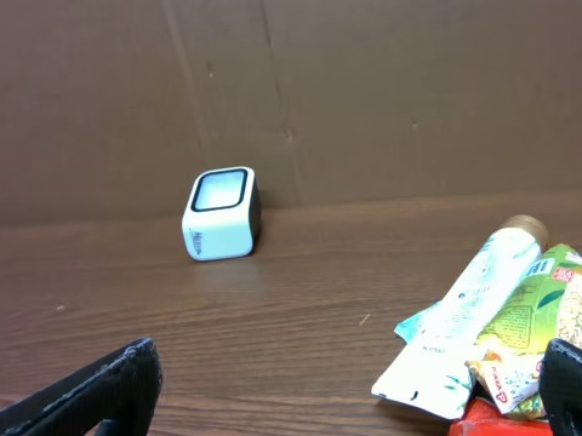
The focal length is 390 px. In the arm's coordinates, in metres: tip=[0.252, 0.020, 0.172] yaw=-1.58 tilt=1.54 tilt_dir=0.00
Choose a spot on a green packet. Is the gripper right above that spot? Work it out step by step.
Green packet: pixel (546, 303)
Going straight down, the gripper lands: below the image
Gap right in the image ≈ 0.115 m
Gap up in the image ≈ 0.134 m
Image right, in the arm's axes = (cos(yaw), sin(yaw)) = (cos(-1.58), sin(-1.58)) = (-0.009, -1.000)
Image up, in the arm's axes = (-sin(yaw), cos(yaw)) = (1.000, -0.009)
Move = gap right × image right + gap up × image up = 0.115 × (-0.009, -1.000) + 0.134 × (1.000, -0.009) = (0.133, -0.116) m
New position = tip + move = (0.252, 0.020) + (0.133, -0.116) = (0.385, -0.096) m
Distance to move = √(0.133² + (-0.116)²) = 0.176 m
Lined up (within 0.02 m)? 0.176 ≥ 0.02, so no
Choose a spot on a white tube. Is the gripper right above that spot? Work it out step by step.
White tube: pixel (467, 309)
Going straight down, the gripper lands: below the image
Gap right in the image ≈ 0.073 m
Gap up in the image ≈ 0.169 m
Image right, in the arm's axes = (cos(yaw), sin(yaw)) = (cos(-1.58), sin(-1.58)) = (-0.009, -1.000)
Image up, in the arm's axes = (-sin(yaw), cos(yaw)) = (1.000, -0.009)
Move = gap right × image right + gap up × image up = 0.073 × (-0.009, -1.000) + 0.169 × (1.000, -0.009) = (0.168, -0.075) m
New position = tip + move = (0.252, 0.020) + (0.168, -0.075) = (0.420, -0.055) m
Distance to move = √(0.168² + (-0.075)²) = 0.184 m
Lined up (within 0.02 m)? 0.184 ≥ 0.02, so no
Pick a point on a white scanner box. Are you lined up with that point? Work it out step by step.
White scanner box: pixel (221, 212)
Going straight down, the gripper lands: below the image
Gap right in the image ≈ -0.185 m
Gap up in the image ≈ 0.387 m
Image right, in the arm's axes = (cos(yaw), sin(yaw)) = (cos(-1.58), sin(-1.58)) = (-0.009, -1.000)
Image up, in the arm's axes = (-sin(yaw), cos(yaw)) = (1.000, -0.009)
Move = gap right × image right + gap up × image up = -0.185 × (-0.009, -1.000) + 0.387 × (1.000, -0.009) = (0.389, 0.182) m
New position = tip + move = (0.252, 0.020) + (0.389, 0.182) = (0.641, 0.202) m
Distance to move = √(0.389² + 0.182²) = 0.429 m
Lined up (within 0.02 m)? 0.429 ≥ 0.02, so no
